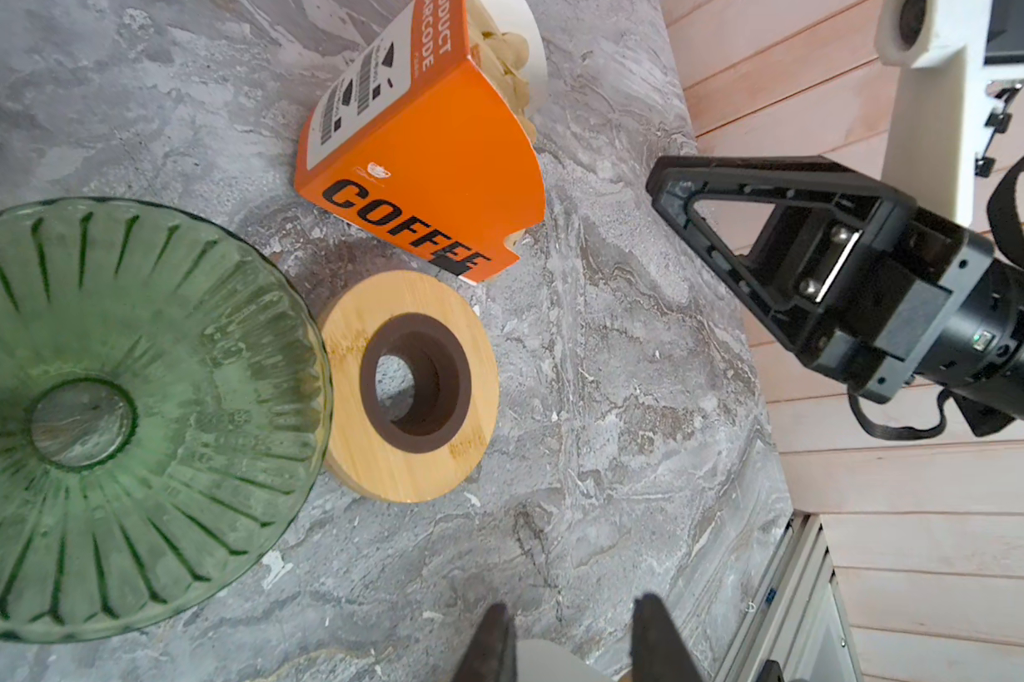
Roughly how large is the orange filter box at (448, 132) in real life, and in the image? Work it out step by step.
Real size ~ 12.2 cm
Edges: (384, 239), (526, 3)
Size in pixels = sqrt((526 - 384)**2 + (239 - 3)**2) = 275 px
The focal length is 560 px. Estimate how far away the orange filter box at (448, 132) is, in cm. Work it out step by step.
Depth = focal length * real size / size in pixels = 560 * 12.2 / 275 = 24.8 cm
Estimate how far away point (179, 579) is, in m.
0.139
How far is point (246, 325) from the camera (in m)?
0.169
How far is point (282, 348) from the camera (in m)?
0.170
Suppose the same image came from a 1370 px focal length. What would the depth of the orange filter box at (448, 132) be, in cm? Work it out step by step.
Depth = focal length * real size / size in pixels = 1370 * 12.2 / 275 = 60.8 cm
